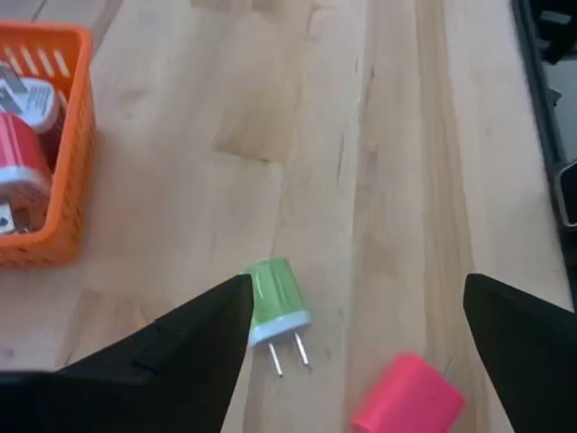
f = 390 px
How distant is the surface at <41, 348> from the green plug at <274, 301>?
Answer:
10.7 centimetres or so.
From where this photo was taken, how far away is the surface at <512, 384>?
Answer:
Depth: 8.0 centimetres.
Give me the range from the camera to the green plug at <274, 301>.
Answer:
It's 17.3 centimetres away.
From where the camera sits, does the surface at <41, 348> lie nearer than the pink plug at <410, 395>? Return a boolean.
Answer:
False
